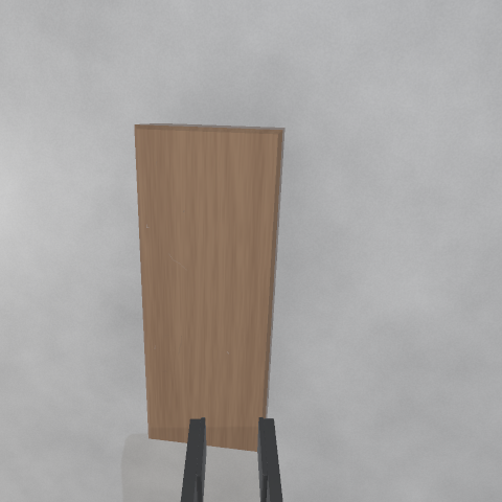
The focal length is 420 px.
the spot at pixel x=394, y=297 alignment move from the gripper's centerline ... Right 2.8 in, then up 0.3 in.
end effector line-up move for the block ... Left 0.4 in, then up 1.1 in.
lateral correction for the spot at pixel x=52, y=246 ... Left.
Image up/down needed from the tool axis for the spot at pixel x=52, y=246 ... Up.
